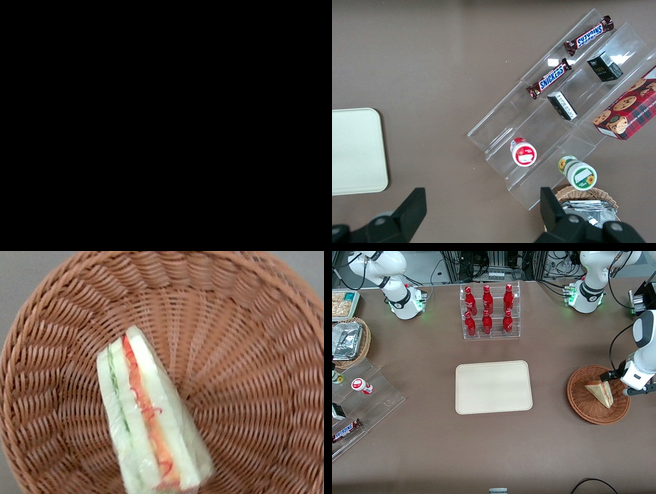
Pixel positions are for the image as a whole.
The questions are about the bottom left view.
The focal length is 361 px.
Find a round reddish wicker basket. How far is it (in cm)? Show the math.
Position in the image: (295, 338)
Edge pixels: (25, 492), (323, 306)
Span in the image = sqrt((323 - 25)^2 + (492 - 306)^2) = 351 px
True span: about 29.0 cm
Depth = focal length * true span / span in the image = 361 * 29.0 / 351 = 29.8 cm
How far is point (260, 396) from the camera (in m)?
0.328
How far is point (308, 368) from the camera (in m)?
0.302
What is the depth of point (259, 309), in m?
0.302
